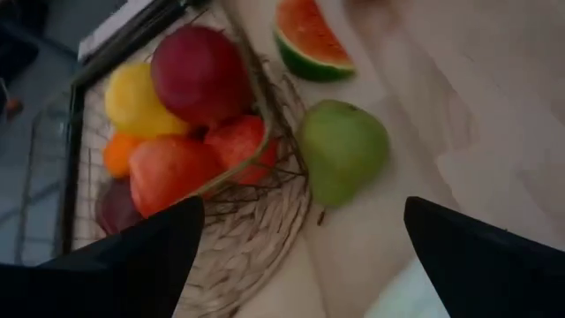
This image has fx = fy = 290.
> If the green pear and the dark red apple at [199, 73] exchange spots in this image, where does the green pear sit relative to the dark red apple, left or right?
left
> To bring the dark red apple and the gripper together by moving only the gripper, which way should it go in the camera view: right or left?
left
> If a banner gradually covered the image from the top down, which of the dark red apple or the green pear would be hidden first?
the dark red apple
